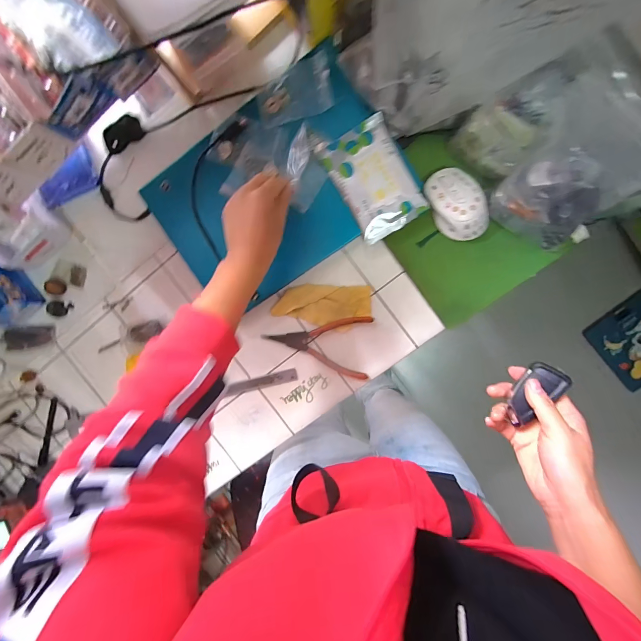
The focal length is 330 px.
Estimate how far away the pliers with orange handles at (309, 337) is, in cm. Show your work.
Edges: (262, 336), (368, 377)
Real span ≈ 17.5 cm
Span in pixels = √((368 − 262)² + (377 − 336)²) = 114 px
Depth = focal length × real span / span in pixels = 330 × 17.5 / 114 = 50.7 cm
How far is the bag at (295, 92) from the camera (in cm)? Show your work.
Edges: (259, 113), (330, 75)
Real span ≈ 10.8 cm
Span in pixels = √((330 − 259)² + (113 − 75)²) = 81 px
Depth = focal length × real span / span in pixels = 330 × 10.8 / 81 = 44.0 cm
